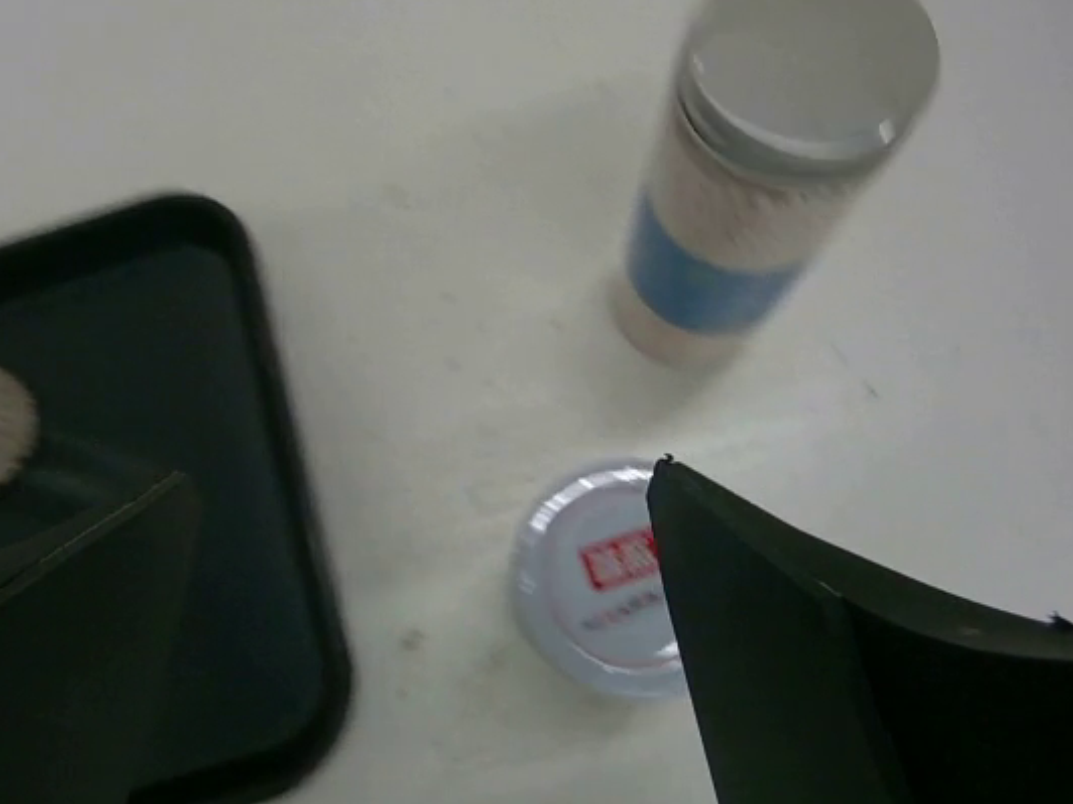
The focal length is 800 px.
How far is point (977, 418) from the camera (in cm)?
30.2
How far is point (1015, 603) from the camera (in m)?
0.28
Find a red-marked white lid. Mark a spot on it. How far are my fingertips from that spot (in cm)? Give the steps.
Where the fingertips would meet: at (420, 487), depth ≈ 14.9 cm
Red-marked white lid: at (589, 597), depth ≈ 20.4 cm
Forward = object depth − fingertip depth = 20.4 − 14.9 = 5.5 cm
Right of the fingertips ≈ 4.2 cm
Down from the fingertips ≈ 3.6 cm
Distance = √(forward² + right² + down²) = √(5.5² + 4.2² + 3.6²) = 7.8 cm
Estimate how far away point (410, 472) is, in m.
0.32
